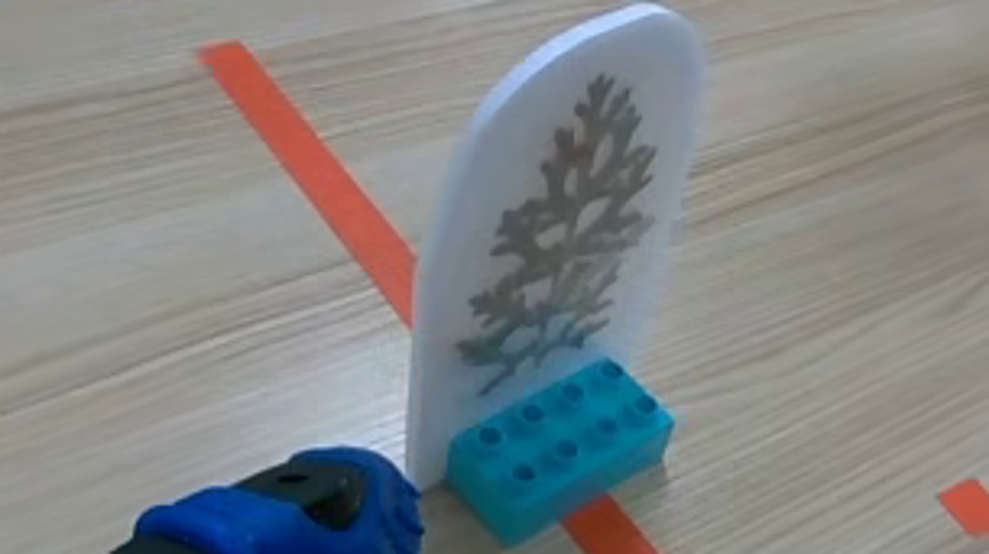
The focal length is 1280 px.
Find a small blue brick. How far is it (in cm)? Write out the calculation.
Location: (582, 435)
Opposite edges: (467, 500), (650, 396)
Span in pixels = √((650 - 467)² + (500 - 396)²) = 210 px
True span ≈ 6.7 cm
Distance = focal length · true span / span in pixels = 1280 · 6.7 / 210 = 40.8 cm
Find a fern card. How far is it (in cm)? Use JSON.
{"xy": [539, 283], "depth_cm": 35.1}
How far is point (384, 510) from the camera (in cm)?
12.0
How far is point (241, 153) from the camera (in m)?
0.477
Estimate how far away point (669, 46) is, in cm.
31.2
